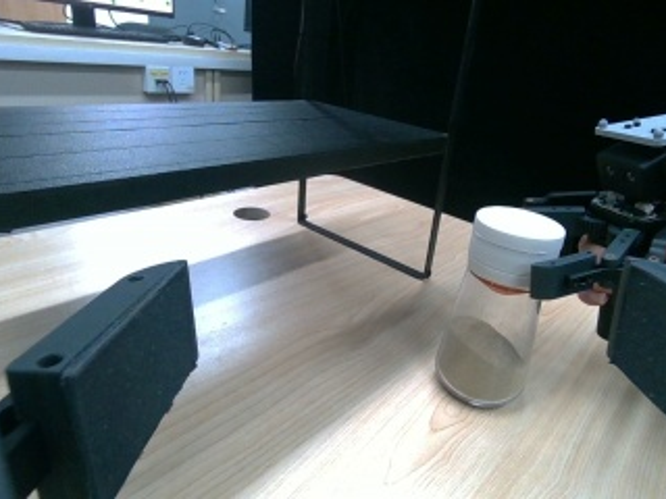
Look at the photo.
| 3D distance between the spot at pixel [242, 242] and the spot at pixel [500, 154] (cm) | 93.6 |
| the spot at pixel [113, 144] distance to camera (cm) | 26.0 |
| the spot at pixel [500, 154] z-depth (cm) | 124.4 |
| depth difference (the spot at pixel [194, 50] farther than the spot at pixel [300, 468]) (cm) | 132.4 |
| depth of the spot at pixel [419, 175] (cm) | 131.7 |
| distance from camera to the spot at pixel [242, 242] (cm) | 55.3 |
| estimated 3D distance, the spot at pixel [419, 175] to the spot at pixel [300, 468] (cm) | 113.6 |
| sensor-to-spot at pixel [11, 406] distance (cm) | 6.3 |
